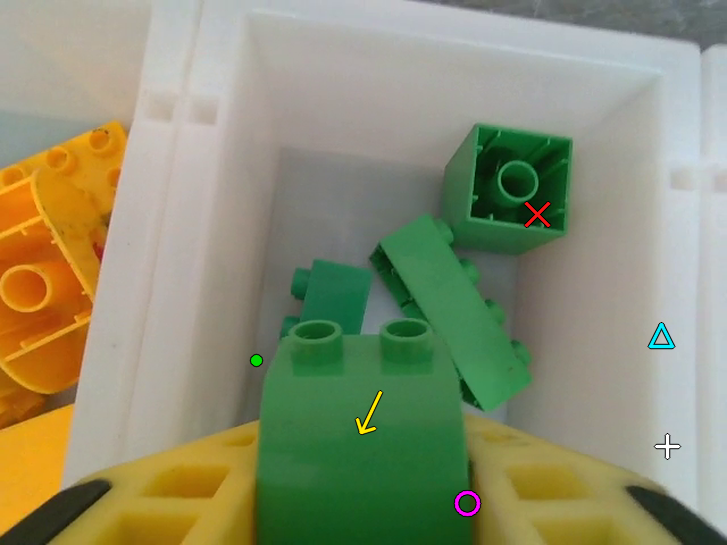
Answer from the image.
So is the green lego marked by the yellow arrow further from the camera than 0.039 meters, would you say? yep
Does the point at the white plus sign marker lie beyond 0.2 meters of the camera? nope
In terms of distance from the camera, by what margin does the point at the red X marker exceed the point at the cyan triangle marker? Relative to the point at the cyan triangle marker, the point at the red X marker is further back by 0.042 meters.
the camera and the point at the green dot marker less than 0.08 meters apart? nope
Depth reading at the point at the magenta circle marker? The point at the magenta circle marker sits 0.064 meters from the camera.
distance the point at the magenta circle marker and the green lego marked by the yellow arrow Straight-line distance, the point at the magenta circle marker to the green lego marked by the yellow arrow: 0.018 meters.
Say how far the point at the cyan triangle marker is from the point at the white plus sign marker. The actual distance between the point at the cyan triangle marker and the point at the white plus sign marker is close to 0.026 meters.
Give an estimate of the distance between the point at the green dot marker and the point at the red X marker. Taking depth into account, the point at the green dot marker and the point at the red X marker are 0.111 meters apart.
